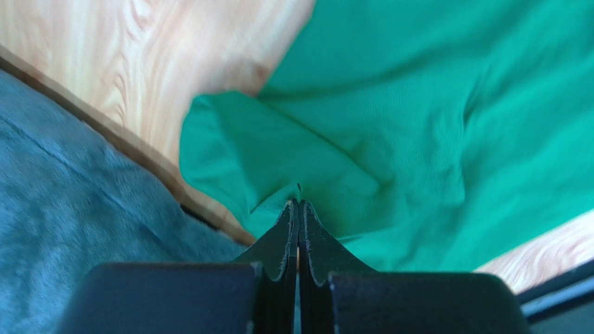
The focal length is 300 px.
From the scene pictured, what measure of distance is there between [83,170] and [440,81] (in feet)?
0.88

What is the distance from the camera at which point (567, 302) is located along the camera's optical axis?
0.25 meters

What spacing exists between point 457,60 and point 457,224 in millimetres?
115

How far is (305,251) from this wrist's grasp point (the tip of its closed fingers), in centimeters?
6.4

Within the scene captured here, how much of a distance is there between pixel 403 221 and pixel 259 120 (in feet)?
0.41

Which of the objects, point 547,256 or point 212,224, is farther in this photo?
point 212,224

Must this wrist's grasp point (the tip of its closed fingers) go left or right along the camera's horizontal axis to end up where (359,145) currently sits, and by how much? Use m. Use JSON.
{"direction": "right", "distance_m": 0.039}

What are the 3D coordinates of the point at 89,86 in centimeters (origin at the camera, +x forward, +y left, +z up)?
(25.8, 18.3, 7.3)

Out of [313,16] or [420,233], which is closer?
[313,16]

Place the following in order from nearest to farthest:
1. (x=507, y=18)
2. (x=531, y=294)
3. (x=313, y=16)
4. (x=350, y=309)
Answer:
(x=350, y=309), (x=507, y=18), (x=313, y=16), (x=531, y=294)

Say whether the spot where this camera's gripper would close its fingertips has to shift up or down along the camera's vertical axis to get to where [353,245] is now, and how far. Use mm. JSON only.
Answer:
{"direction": "down", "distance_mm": 39}

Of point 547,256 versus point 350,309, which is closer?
point 350,309

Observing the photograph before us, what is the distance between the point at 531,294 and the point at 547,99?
0.618 ft

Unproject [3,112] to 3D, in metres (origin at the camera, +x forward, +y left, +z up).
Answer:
(0.230, 0.229, 0.045)

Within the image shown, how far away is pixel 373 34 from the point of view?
0.17 meters

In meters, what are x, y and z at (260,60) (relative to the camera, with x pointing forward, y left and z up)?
(0.207, 0.028, 0.075)

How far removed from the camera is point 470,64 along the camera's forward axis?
16.2 cm

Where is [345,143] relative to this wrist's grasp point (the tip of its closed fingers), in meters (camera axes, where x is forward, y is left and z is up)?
(0.049, -0.030, 0.037)

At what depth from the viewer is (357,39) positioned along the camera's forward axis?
175 millimetres

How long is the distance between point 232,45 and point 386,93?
0.11m

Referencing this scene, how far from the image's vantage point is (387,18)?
0.542 feet

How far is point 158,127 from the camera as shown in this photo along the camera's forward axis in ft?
0.86

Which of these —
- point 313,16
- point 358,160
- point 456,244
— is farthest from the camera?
point 456,244

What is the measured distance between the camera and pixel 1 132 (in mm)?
226

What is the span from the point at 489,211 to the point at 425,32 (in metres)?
0.13

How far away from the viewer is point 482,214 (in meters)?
0.21

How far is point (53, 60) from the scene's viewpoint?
25.2cm
